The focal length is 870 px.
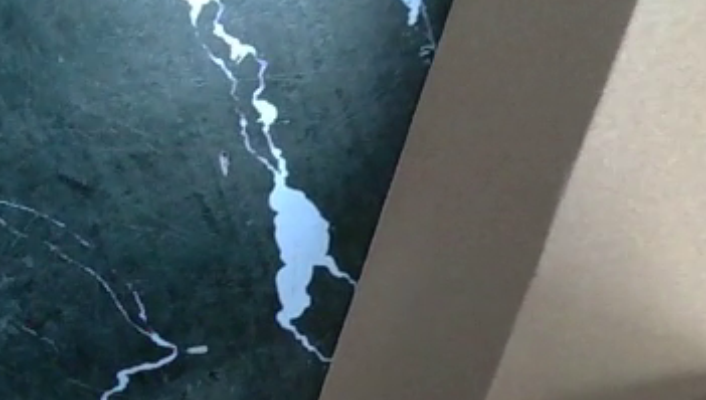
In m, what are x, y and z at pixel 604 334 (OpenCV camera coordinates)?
(0.039, 0.021, 0.128)

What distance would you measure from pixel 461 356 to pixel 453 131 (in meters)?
0.044

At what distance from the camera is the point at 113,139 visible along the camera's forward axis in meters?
0.160

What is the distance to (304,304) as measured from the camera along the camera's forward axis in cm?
17.8

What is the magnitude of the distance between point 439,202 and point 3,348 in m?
0.081

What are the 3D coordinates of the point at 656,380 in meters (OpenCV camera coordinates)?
(0.049, 0.029, 0.133)

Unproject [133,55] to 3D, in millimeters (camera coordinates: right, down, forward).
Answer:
(-36, -24, 158)

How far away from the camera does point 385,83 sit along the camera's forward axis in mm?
173

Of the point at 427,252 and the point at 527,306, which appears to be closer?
the point at 527,306

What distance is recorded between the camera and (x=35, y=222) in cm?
15.9

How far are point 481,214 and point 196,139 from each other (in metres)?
0.055

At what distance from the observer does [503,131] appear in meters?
0.142

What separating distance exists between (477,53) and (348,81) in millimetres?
27

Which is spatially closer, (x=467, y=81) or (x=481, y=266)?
(x=481, y=266)

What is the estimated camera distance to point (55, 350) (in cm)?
16.5

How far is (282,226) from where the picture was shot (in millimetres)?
173

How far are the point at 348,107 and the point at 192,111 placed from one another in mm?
29

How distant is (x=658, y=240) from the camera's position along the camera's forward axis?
0.417ft

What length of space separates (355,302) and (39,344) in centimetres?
5.8

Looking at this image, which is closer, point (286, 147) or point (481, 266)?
point (481, 266)

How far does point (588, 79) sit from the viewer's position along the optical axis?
12.3 centimetres
